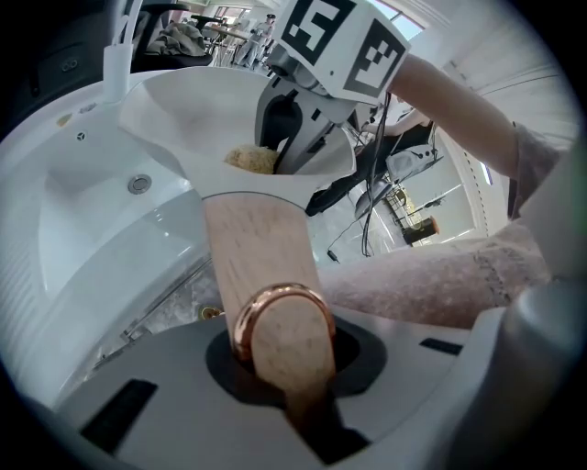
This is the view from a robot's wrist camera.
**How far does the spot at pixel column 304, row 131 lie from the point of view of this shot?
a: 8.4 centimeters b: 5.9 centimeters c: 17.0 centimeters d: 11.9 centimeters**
d

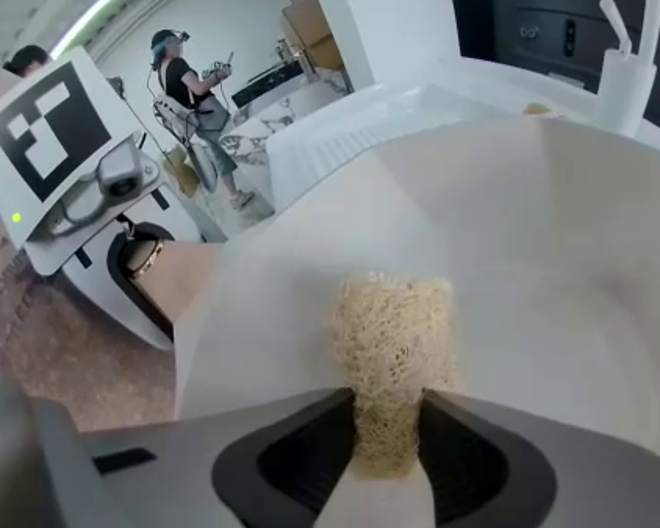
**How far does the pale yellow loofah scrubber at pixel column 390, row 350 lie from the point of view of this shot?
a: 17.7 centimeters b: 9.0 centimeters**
b

